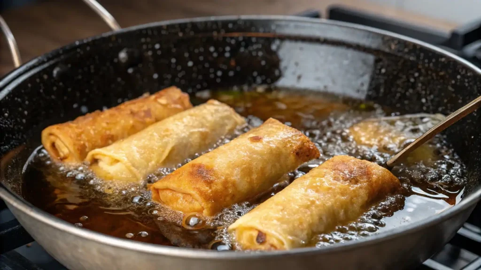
Q1. Let me check the distance from the spot at pixel (19, 123) to the crispy egg roll wrapper at pixel (314, 205).
A. 22.1 centimeters
B. 13.0 centimeters
A1. A. 22.1 centimeters

Q2. Which is nearer in depth, the spot at pixel (399, 160) or the crispy egg roll wrapper at pixel (314, 205)?
A. the crispy egg roll wrapper at pixel (314, 205)
B. the spot at pixel (399, 160)
A2. A. the crispy egg roll wrapper at pixel (314, 205)

Q3. Compute the depth of the spot at pixel (235, 153) in camera coordinates.
A. 18.1 centimeters
B. 10.9 centimeters
C. 29.9 centimeters
D. 49.5 centimeters
A3. D. 49.5 centimeters

Q4. What is the distance between the camera and the spot at pixel (165, 184)?
A. 76.6 centimeters
B. 47.4 centimeters
C. 29.3 centimeters
A4. B. 47.4 centimeters

Q5. Camera-to-spot at pixel (19, 123) range?
A. 110.8 centimeters
B. 54.0 centimeters
A5. B. 54.0 centimeters

Q6. The spot at pixel (399, 160) and the spot at pixel (235, 153): distance?
A. 19.6 centimeters
B. 11.2 centimeters
A6. B. 11.2 centimeters

